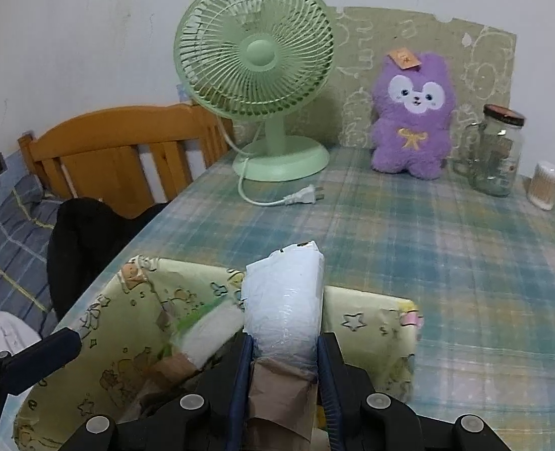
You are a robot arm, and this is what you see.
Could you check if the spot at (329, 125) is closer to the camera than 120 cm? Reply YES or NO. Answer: YES
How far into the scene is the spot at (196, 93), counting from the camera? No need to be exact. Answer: approximately 39 cm
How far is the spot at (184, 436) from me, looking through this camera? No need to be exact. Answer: approximately 6 cm
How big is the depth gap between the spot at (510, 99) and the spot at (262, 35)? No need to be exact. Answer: approximately 8 cm
